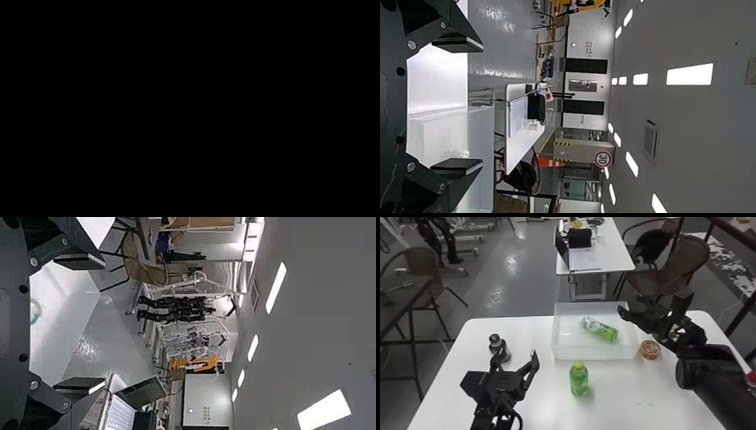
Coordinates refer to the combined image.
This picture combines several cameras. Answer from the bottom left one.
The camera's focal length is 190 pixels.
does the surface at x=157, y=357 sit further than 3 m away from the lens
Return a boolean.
True
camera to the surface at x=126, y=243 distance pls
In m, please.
1.88 m.
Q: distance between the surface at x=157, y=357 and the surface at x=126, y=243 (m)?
3.06 m.
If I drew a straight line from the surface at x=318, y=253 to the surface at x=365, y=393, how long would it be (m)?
1.79 m.
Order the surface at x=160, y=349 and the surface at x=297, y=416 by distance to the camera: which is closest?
The surface at x=297, y=416.
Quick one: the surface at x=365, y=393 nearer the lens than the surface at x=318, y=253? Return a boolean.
True
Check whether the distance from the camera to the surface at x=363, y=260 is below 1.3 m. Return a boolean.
False
